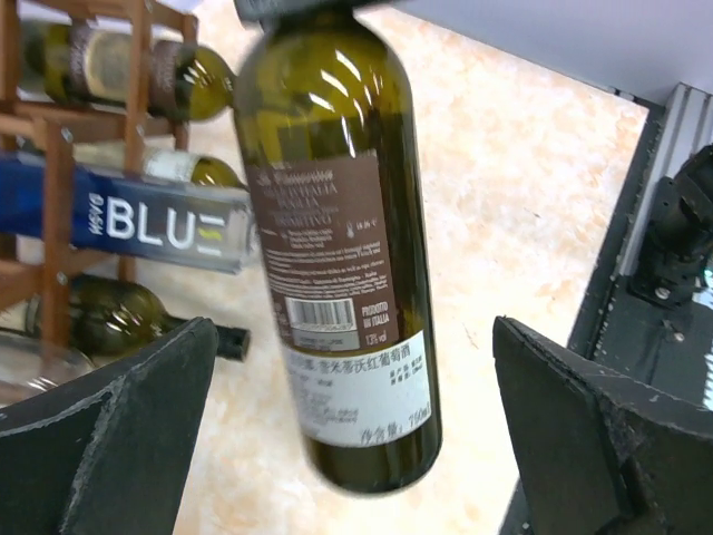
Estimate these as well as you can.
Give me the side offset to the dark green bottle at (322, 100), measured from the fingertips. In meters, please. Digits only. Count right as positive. -0.011
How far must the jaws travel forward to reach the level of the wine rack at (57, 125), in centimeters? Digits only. 20.0
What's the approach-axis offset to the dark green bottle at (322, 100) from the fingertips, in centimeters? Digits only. 7.7
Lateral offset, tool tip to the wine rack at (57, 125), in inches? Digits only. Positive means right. -7.9
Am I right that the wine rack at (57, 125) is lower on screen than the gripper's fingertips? no
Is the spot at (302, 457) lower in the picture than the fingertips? yes
